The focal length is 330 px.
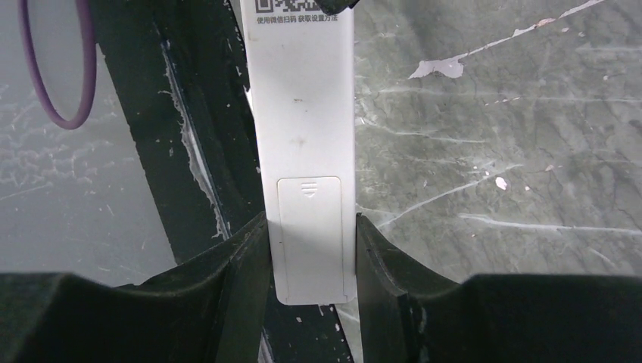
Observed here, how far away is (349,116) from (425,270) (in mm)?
56

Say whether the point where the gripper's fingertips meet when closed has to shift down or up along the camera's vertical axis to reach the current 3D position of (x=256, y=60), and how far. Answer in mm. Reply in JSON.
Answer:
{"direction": "up", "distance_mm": 57}

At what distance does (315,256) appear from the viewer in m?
0.133

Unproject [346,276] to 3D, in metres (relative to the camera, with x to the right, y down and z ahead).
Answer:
(0.008, 0.040, 0.137)

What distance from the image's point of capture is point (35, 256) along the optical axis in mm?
312

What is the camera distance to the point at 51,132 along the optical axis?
293mm

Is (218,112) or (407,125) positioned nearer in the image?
(407,125)

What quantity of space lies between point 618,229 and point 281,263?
20.1 cm

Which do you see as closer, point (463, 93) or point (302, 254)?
point (302, 254)

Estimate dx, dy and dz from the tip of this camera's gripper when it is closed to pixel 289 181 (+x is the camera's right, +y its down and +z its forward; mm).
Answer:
(-8, -18, -28)

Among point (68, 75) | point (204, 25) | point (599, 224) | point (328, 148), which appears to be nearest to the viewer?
point (328, 148)

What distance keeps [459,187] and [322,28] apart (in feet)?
0.497

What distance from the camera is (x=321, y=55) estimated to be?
105 mm

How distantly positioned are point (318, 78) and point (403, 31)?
135 mm

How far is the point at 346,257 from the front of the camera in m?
0.133

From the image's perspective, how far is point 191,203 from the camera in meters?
0.259

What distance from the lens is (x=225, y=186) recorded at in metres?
0.255

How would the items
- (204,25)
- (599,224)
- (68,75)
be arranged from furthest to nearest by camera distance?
1. (68,75)
2. (204,25)
3. (599,224)

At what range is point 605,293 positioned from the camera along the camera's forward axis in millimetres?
33

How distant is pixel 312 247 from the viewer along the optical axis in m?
0.131

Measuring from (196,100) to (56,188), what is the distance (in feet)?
0.548

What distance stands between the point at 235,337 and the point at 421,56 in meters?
0.197

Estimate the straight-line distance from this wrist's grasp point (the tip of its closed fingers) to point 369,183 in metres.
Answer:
0.088

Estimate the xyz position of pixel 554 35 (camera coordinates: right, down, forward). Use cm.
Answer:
(13.5, -8.6, 19.3)

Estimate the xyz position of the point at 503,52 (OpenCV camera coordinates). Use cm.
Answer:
(10.9, -7.9, 20.1)

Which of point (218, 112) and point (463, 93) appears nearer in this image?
point (463, 93)

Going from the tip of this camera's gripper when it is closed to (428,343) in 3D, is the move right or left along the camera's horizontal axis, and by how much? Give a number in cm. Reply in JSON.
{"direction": "right", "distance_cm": 2.0}
